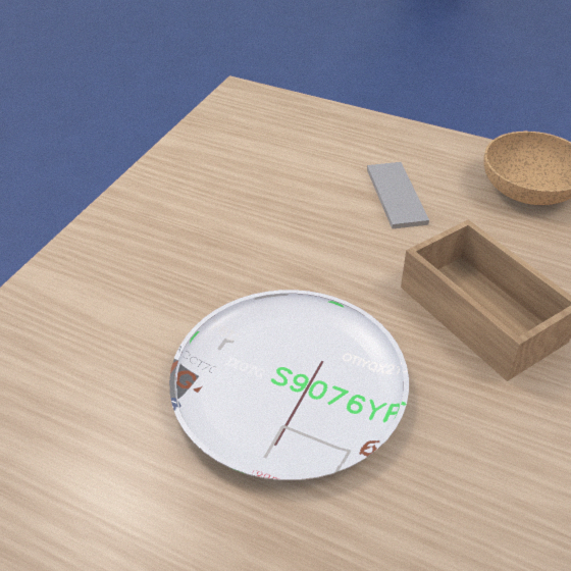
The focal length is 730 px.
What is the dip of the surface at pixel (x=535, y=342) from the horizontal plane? 90 deg
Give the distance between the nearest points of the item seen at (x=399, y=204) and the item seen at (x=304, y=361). 4 inches
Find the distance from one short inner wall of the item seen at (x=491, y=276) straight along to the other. 4 inches
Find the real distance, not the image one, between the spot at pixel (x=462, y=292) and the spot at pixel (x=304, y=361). 4 inches
